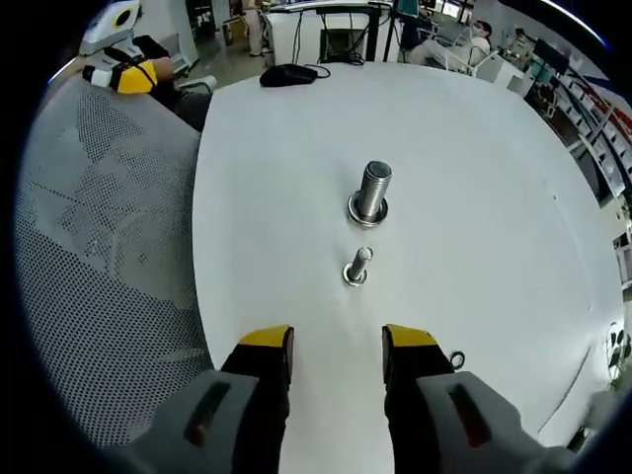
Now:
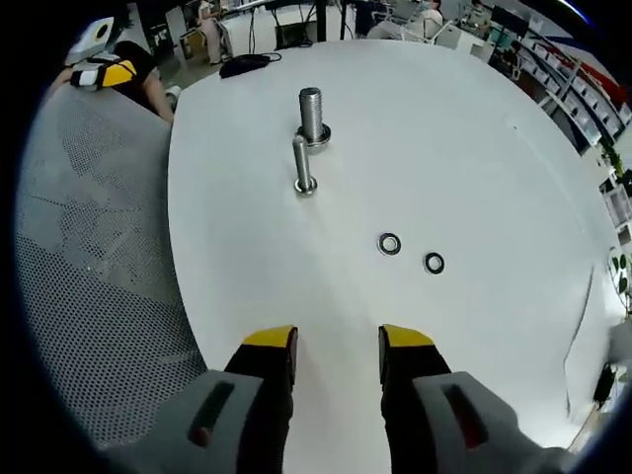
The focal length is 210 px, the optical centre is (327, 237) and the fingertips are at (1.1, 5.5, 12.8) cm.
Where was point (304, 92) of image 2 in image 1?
[373, 170]
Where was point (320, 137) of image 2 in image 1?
[375, 215]
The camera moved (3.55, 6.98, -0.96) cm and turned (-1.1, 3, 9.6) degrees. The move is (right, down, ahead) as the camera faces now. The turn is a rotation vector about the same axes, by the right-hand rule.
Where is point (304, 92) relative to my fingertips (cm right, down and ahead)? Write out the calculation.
In image 1: (373, 170)
Lens distortion: too large to triangulate
Depth by eye ≈ 14.6 cm
Right of the camera ≈ -1.9 cm
Down from the camera ≈ -12.3 cm
From the fingertips = (right, down, depth) - fingertips = (-1.9, -12.3, 14.6) - (1.1, 5.5, 12.8) = (-3.0, -17.8, 1.8) cm
If I closed now, would that point be between the fingertips? no
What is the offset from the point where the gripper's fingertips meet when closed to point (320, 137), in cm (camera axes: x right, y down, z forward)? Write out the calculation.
In image 1: (375, 215)
Lens distortion: too large to triangulate
Depth by eye ≈ 19.1 cm
Right of the camera ≈ -0.7 cm
Down from the camera ≈ -9.9 cm
From the fingertips = (right, down, depth) - fingertips = (-0.7, -9.9, 19.1) - (1.1, 5.5, 12.8) = (-1.8, -15.4, 6.3) cm
If I closed now, would that point be between the fingertips? no
